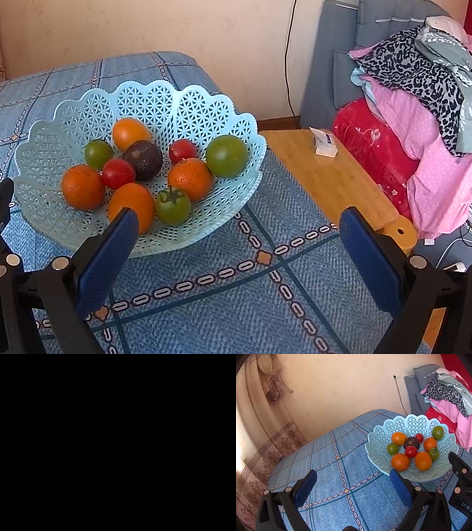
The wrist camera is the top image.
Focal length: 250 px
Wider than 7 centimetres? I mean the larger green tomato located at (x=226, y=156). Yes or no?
no
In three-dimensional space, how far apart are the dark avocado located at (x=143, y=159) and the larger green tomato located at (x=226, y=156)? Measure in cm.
7.4 centimetres
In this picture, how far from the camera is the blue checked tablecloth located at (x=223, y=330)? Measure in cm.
12.3 centimetres
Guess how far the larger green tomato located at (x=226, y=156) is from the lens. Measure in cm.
19.0 centimetres
